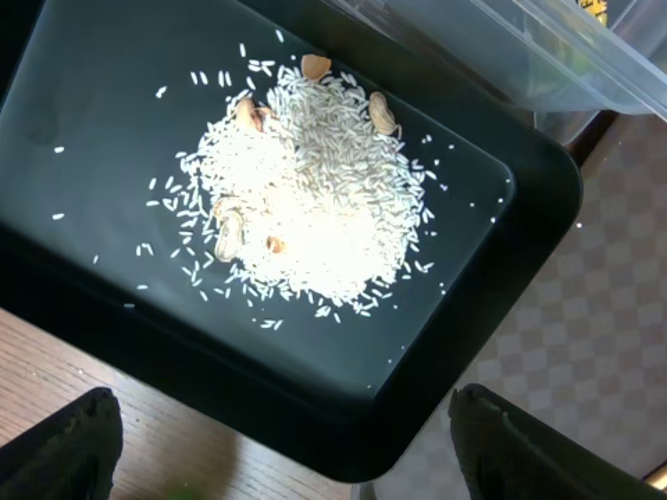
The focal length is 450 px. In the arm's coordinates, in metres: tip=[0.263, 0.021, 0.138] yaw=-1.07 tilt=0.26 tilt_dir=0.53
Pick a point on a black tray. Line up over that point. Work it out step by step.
Black tray: pixel (327, 388)
Going straight down, the gripper lands at: (283, 260)
Offset right in the picture ≈ 0.025 m
Offset up in the picture ≈ -0.075 m
Picture right, in the arm's axes = (cos(yaw), sin(yaw)) = (cos(-1.07), sin(-1.07)) = (0.480, -0.877)
Picture up, in the arm's axes = (-sin(yaw), cos(yaw)) = (0.877, 0.480)
Move = offset right · picture right + offset up · picture up = 0.025 · (0.480, -0.877) + (-0.075) · (0.877, 0.480) = (-0.054, -0.058) m
Target = tip + move = (0.263, 0.021) + (-0.054, -0.058) = (0.209, -0.037) m
Length of the move = √((-0.054)² + (-0.058)²) = 0.079 m
Lined up to begin with (within 0.02 m)? 0.079 ≥ 0.02, so no
